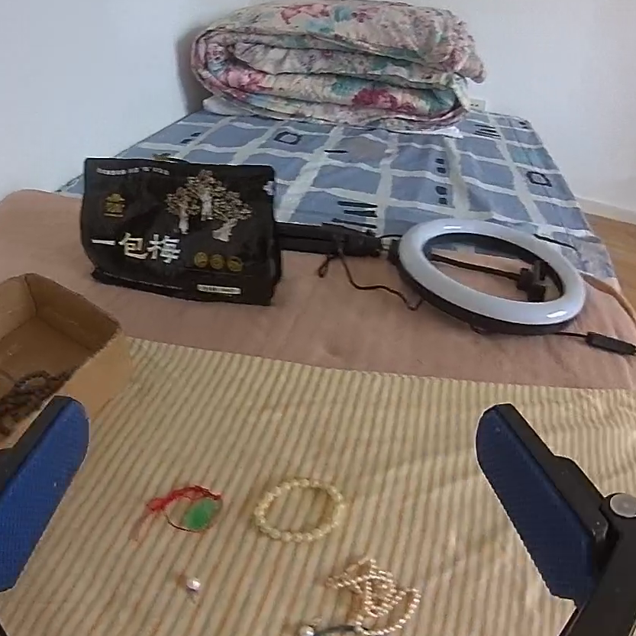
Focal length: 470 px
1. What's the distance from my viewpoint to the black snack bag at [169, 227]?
The camera is 0.516 meters from the black snack bag at [169, 227].
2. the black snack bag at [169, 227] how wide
Close to 0.152 meters.
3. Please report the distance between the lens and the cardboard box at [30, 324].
The camera is 0.466 meters from the cardboard box at [30, 324].
